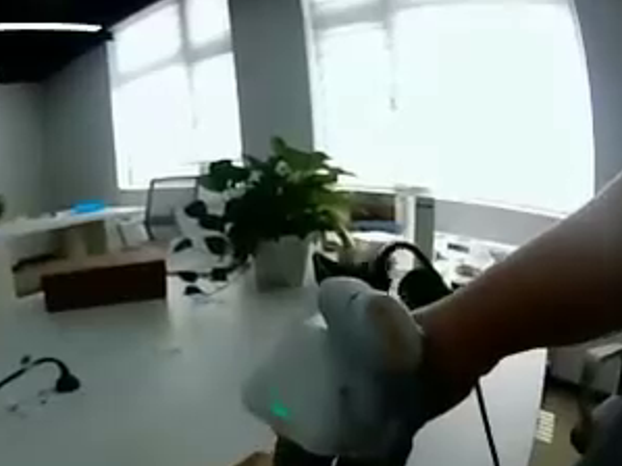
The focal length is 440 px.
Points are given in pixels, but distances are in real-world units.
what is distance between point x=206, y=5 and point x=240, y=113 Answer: 1.14 m
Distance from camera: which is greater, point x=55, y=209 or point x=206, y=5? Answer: point x=55, y=209
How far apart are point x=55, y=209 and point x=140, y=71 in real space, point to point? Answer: 2.62 m
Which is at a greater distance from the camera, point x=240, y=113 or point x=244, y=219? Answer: point x=240, y=113
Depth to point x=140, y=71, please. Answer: 4.03 m
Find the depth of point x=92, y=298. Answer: 0.93 m
